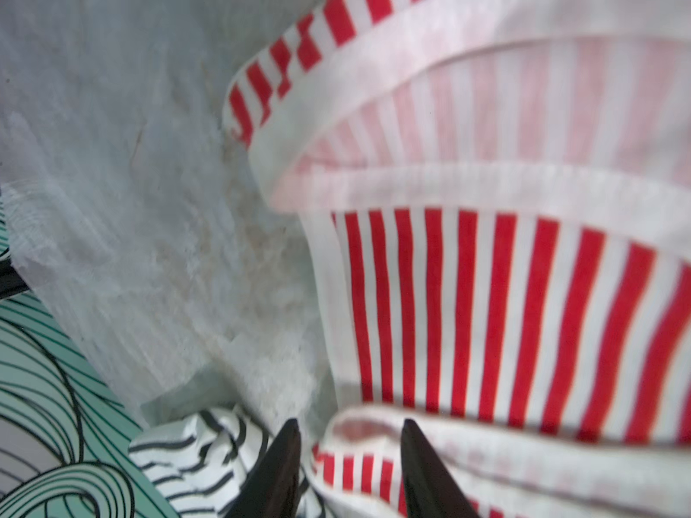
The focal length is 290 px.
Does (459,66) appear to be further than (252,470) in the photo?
No

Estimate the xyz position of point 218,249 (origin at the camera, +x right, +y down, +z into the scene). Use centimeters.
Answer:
(-6.8, -0.5, 15.7)

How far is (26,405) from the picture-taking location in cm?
30.4

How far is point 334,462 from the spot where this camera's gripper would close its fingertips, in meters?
0.079

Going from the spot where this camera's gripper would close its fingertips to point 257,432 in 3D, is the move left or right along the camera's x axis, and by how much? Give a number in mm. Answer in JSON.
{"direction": "left", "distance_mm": 54}

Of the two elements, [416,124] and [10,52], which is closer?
[416,124]

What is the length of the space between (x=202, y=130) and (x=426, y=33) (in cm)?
10.1

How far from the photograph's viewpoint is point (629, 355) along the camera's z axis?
3.12 inches

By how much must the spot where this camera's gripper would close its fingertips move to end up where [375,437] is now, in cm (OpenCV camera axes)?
(1.3, 2.9, 4.6)

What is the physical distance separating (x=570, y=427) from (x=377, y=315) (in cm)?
7.4

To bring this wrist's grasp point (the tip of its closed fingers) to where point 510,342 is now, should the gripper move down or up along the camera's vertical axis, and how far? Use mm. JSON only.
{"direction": "up", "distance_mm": 26}

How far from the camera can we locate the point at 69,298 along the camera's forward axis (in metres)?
0.326

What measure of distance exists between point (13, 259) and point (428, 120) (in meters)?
0.491

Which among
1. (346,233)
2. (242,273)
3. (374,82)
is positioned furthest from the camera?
(242,273)

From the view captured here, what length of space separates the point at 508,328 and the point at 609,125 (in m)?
0.058

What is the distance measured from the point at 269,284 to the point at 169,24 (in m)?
0.109

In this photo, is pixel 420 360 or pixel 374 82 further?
pixel 420 360

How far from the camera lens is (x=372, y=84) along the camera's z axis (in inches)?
3.48

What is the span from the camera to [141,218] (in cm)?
18.6

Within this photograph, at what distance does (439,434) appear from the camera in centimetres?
12.3

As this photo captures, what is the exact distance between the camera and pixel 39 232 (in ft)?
0.956

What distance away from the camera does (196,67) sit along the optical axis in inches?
4.76

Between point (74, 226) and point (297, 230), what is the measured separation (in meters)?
0.234

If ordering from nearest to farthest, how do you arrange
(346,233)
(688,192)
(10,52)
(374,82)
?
(688,192) < (374,82) < (346,233) < (10,52)

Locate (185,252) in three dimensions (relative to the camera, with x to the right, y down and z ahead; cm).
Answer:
(-9.5, -0.4, 17.4)

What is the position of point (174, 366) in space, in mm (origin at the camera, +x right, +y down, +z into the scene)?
(-143, 84, 245)

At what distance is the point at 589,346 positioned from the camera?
0.084m
